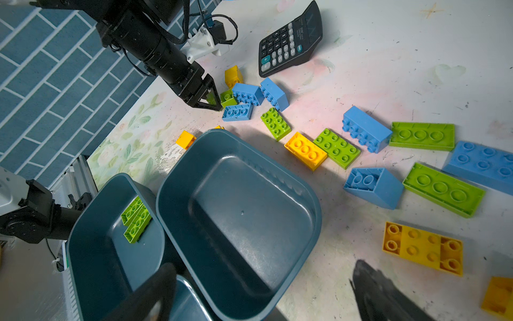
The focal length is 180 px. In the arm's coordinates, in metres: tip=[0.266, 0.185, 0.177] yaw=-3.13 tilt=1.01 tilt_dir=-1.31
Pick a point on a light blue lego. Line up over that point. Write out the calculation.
Light blue lego: pixel (373, 135)
Going straight down, the gripper lands at: (296, 271)
Error right in the image: about 0.110 m
Error up in the image: about 0.146 m
Image right, in the arm's axes = (cos(yaw), sin(yaw)) = (cos(-3.13), sin(-3.13)) = (-1.000, -0.012)
Image up, in the arm's axes = (-sin(yaw), cos(yaw)) = (0.012, -1.000)
Move = error right * image right + error up * image up = 0.110 * (-1.000, -0.012) + 0.146 * (0.012, -1.000) = (-0.108, -0.147) m
Goal = tip + move = (0.266, 0.185) + (-0.108, -0.147) = (0.158, 0.038) m
Distance to move = sqrt((-0.108)^2 + (-0.147)^2) = 0.182 m
Lined up before moving (within 0.02 m)? 0.182 >= 0.02, so no
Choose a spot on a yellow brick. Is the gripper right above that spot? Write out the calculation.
Yellow brick: pixel (300, 146)
Going straight down, the gripper lands at: (296, 271)
Error right in the image: about 0.014 m
Error up in the image: about 0.167 m
Image right, in the arm's axes = (cos(yaw), sin(yaw)) = (cos(-3.13), sin(-3.13)) = (-1.000, -0.012)
Image up, in the arm's axes = (-sin(yaw), cos(yaw)) = (0.012, -1.000)
Move = error right * image right + error up * image up = 0.014 * (-1.000, -0.012) + 0.167 * (0.012, -1.000) = (-0.012, -0.167) m
Goal = tip + move = (0.266, 0.185) + (-0.012, -0.167) = (0.254, 0.018) m
Distance to move = sqrt((-0.012)^2 + (-0.167)^2) = 0.167 m
Lined up (within 0.02 m)? 0.167 >= 0.02, so no
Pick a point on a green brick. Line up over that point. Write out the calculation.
Green brick: pixel (457, 195)
Going straight down, the gripper lands at: (296, 271)
Error right in the image: about 0.175 m
Error up in the image: about 0.067 m
Image right, in the arm's axes = (cos(yaw), sin(yaw)) = (cos(-3.13), sin(-3.13)) = (-1.000, -0.012)
Image up, in the arm's axes = (-sin(yaw), cos(yaw)) = (0.012, -1.000)
Move = error right * image right + error up * image up = 0.175 * (-1.000, -0.012) + 0.067 * (0.012, -1.000) = (-0.174, -0.069) m
Goal = tip + move = (0.266, 0.185) + (-0.174, -0.069) = (0.092, 0.116) m
Distance to move = sqrt((-0.174)^2 + (-0.069)^2) = 0.187 m
Lined up before moving (within 0.02 m)? 0.187 >= 0.02, so no
